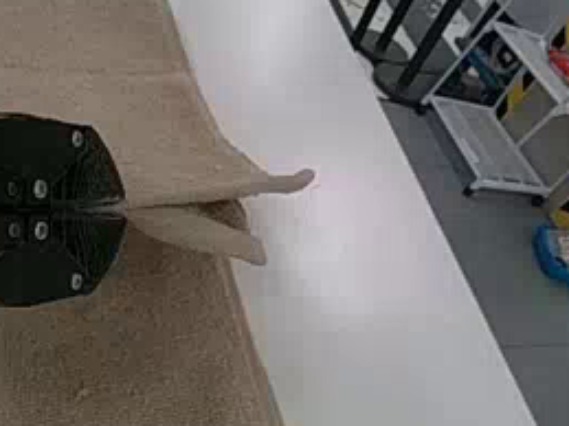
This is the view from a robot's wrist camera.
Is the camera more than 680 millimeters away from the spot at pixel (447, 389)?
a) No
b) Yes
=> a
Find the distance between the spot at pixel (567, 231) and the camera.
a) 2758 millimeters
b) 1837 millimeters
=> b
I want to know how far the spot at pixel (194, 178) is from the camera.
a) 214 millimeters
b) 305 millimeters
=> b
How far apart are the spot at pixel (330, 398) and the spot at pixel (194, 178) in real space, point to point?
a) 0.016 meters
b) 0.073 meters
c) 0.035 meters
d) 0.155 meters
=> d
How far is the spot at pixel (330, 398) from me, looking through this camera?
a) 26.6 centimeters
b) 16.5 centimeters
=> a
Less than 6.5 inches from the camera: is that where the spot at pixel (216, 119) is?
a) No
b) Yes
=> a
